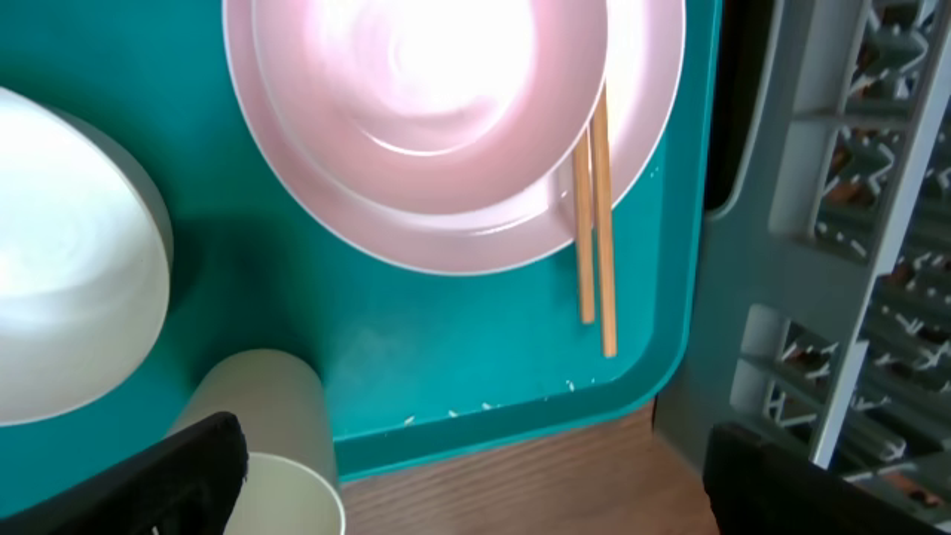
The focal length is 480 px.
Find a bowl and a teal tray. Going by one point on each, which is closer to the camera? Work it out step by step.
Bowl: pixel (83, 216), depth ≈ 19.2 cm
Teal tray: pixel (424, 347), depth ≈ 25.5 cm
Compare the depths: 19.2 < 25.5
Closer to the camera: bowl
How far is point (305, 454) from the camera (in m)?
0.17
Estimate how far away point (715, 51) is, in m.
0.22
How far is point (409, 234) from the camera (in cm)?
22.0
